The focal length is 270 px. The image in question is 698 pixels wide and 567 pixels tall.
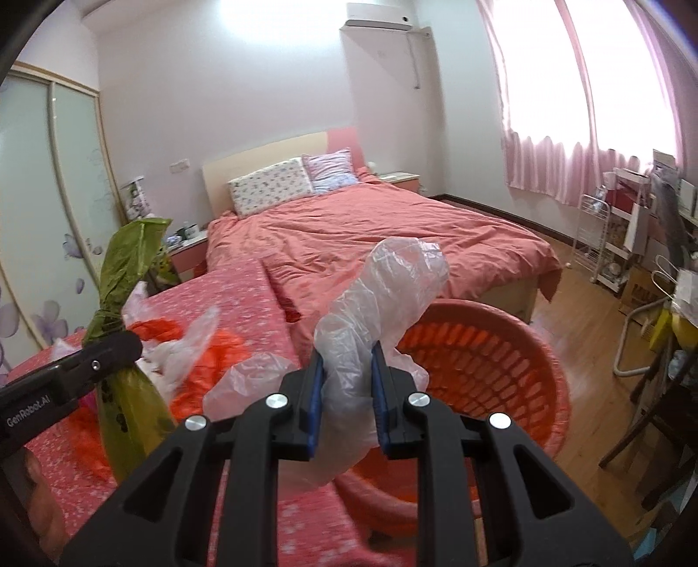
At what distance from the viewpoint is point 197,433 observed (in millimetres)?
59

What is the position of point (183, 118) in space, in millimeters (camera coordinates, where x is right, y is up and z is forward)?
(-1482, 1506, 1726)

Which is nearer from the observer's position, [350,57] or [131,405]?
[131,405]

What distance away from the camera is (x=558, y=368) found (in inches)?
8.30

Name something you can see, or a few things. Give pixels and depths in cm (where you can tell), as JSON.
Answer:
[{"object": "clear bag", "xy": [383, 301]}, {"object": "orange basket", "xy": [514, 375], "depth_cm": 29.0}]

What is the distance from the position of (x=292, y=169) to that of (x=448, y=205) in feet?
4.507

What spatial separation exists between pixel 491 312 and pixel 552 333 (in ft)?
3.909

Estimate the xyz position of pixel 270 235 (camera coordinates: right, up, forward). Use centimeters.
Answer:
(-46.6, 30.4, 156.4)

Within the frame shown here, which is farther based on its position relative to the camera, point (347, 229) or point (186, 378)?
point (347, 229)

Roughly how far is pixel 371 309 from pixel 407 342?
0.920 feet

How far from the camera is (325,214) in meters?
1.714

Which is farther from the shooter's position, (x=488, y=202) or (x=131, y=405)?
(x=488, y=202)

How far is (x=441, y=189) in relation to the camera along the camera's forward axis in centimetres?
306.6

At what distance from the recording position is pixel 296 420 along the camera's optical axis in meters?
0.072

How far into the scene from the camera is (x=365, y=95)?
2.261m

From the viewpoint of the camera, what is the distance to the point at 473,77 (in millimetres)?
1882

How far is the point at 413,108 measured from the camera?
2.493 meters

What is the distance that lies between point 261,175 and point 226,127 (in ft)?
2.062
